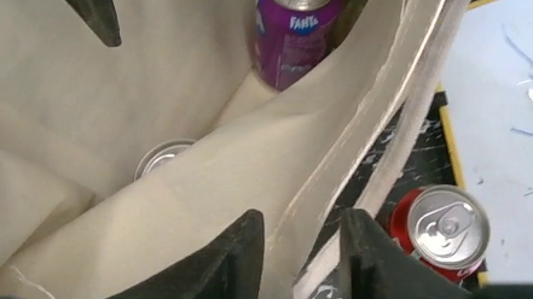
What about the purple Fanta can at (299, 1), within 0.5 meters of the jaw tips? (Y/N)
Y
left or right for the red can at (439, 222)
right
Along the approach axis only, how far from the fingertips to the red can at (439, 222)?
0.077 meters
